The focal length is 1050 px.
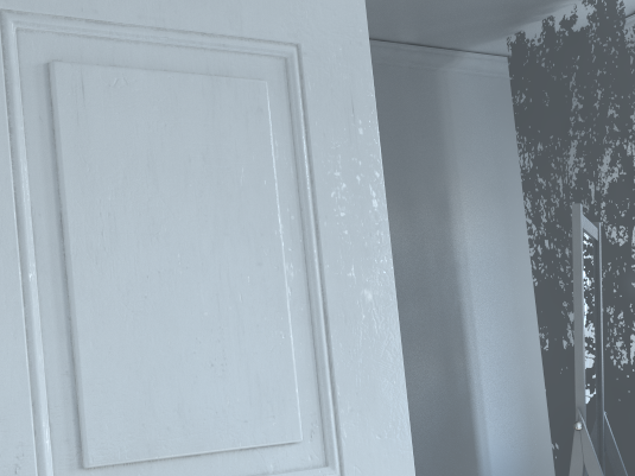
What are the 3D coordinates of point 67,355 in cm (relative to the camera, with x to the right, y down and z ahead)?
(-30, 14, 124)

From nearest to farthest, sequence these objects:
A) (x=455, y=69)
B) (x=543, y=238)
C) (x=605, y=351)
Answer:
(x=605, y=351), (x=543, y=238), (x=455, y=69)

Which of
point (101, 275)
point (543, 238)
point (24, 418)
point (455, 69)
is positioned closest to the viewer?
point (24, 418)

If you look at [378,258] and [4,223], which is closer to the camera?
[4,223]

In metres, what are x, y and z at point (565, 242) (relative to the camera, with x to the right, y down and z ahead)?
(1.25, 0.03, 5.35)

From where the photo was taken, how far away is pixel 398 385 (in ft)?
4.87

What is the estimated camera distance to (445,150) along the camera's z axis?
5.79 m

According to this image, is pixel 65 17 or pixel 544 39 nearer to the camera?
pixel 65 17

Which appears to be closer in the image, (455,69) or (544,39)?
(544,39)

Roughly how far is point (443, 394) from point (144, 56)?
170 inches

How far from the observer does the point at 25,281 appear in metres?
1.22

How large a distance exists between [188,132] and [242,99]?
99 mm

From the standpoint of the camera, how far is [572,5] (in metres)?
5.34

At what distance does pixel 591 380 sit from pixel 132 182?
231 centimetres

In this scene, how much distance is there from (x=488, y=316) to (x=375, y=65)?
1472mm

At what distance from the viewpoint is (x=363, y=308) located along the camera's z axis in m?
1.48

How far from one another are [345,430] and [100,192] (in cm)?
46

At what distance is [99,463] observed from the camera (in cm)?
122

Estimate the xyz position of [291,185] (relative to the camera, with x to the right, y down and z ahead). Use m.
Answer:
(-0.04, -0.07, 1.46)

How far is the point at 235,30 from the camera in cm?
145

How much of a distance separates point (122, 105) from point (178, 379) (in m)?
0.35

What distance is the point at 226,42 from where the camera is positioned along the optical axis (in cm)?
144

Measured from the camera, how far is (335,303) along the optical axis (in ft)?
4.76
